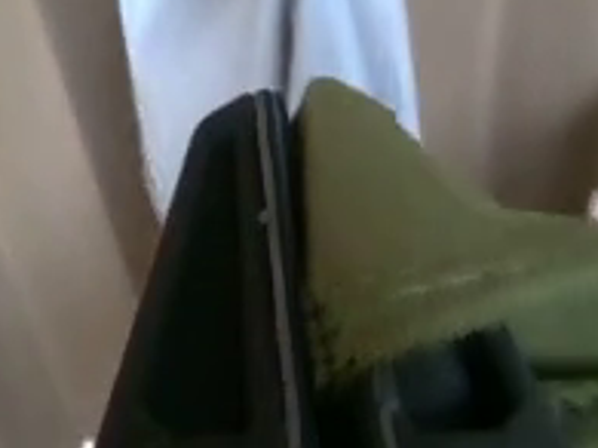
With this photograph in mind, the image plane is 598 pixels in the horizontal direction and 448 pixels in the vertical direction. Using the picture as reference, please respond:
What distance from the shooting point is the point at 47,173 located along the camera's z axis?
2.618 ft

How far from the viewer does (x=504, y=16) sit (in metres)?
0.926

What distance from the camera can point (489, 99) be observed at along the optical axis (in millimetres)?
992

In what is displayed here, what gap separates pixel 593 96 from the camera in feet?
3.500

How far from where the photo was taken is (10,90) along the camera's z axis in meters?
0.733

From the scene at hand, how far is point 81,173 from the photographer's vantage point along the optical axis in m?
0.802

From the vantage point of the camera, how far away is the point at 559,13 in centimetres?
95.9

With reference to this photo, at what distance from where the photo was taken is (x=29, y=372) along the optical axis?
3.132 feet

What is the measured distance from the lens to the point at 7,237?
0.844 m
